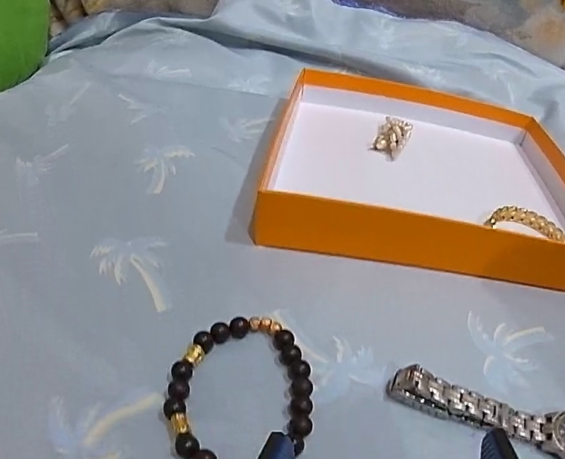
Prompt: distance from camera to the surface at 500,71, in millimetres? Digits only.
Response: 435

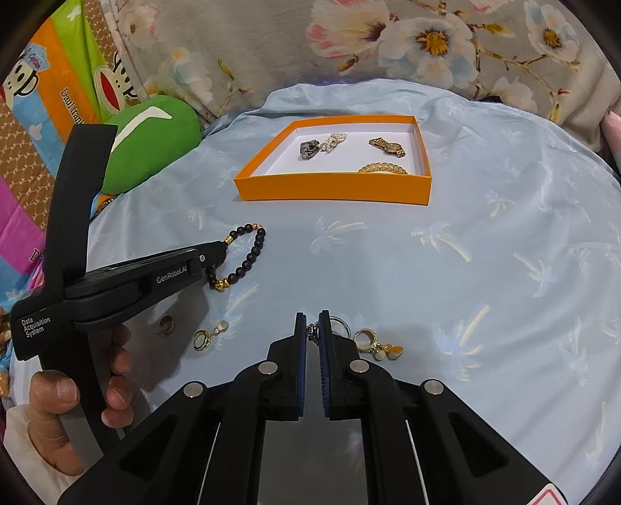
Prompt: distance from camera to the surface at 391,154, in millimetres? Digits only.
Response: 283

